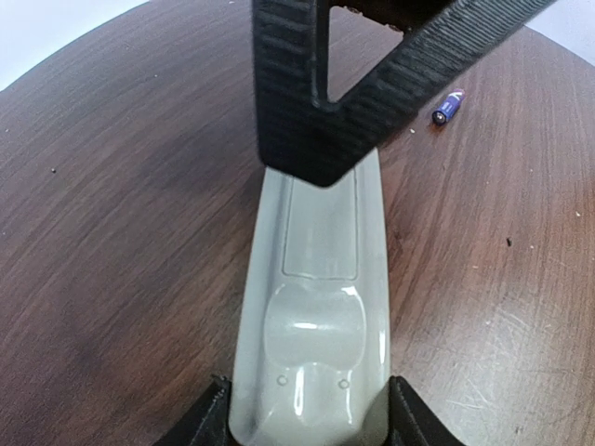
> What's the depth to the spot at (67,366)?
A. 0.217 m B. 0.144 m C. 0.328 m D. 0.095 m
D
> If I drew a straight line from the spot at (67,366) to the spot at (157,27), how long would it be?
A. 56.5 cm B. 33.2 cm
B
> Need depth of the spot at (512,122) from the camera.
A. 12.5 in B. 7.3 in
B
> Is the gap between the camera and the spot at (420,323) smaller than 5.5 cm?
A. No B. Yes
A
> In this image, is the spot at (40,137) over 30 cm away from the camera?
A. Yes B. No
B
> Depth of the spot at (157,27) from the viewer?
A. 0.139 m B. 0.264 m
B
